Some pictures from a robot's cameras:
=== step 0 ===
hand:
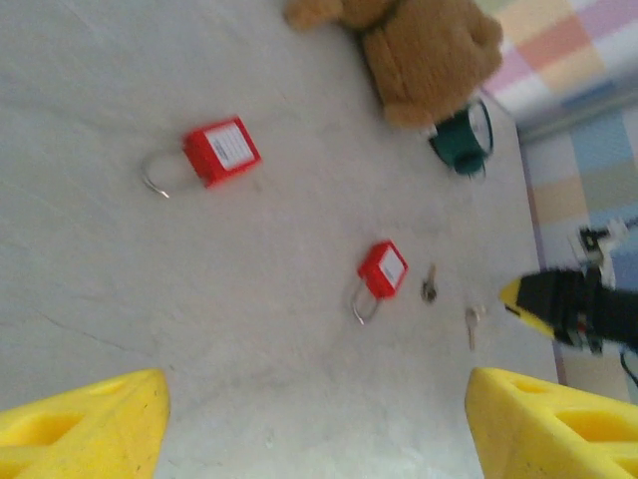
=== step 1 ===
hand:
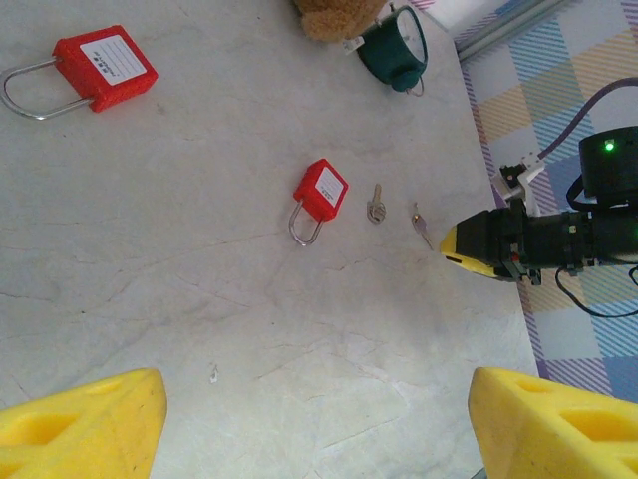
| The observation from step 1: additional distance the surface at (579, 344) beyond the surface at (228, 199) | 38 cm |
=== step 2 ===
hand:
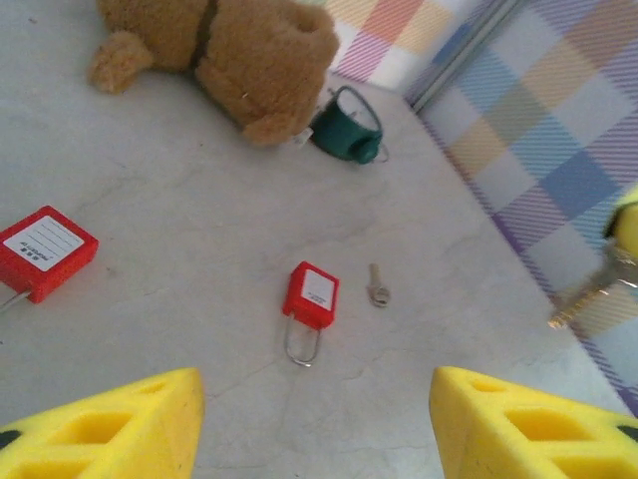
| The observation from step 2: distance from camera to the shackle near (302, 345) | 30 cm |
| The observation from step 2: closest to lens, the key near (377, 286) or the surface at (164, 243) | the surface at (164, 243) |
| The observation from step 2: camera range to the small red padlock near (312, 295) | 31 cm |
